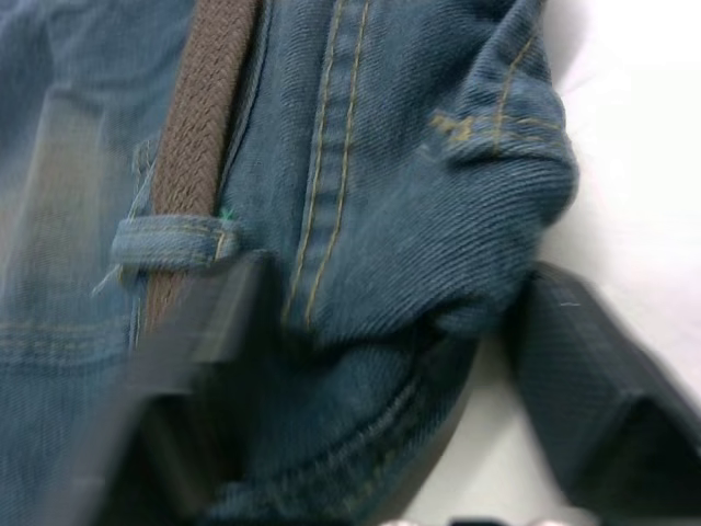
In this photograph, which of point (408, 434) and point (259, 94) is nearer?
point (408, 434)

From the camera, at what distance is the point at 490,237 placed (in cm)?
7.0

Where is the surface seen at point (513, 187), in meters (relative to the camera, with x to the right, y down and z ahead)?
(0.027, -0.012, 0.071)

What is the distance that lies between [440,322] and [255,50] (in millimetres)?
98

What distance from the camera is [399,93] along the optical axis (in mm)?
95

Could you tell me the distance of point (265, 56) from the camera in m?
0.122

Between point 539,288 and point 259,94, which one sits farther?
point 259,94

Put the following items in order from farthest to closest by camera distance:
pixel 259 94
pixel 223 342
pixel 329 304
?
pixel 259 94, pixel 329 304, pixel 223 342

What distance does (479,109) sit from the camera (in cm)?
8.2

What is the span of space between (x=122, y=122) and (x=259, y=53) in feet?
0.223

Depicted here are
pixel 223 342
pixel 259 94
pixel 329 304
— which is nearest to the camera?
pixel 223 342

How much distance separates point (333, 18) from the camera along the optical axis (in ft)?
0.356

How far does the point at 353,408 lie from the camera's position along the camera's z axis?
0.076 metres

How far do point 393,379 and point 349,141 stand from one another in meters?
0.053

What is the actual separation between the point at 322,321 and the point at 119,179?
0.103 metres

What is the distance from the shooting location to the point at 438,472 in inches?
3.41

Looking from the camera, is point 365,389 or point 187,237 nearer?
point 365,389

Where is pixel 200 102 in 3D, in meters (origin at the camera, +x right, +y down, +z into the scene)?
(-0.041, -0.045, 0.123)

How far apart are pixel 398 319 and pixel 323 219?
0.108 ft

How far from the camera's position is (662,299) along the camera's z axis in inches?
3.35

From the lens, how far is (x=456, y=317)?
0.234 ft

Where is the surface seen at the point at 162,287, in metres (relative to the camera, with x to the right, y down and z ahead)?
(-0.043, 0.006, 0.102)

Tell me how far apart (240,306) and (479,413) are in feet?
0.176
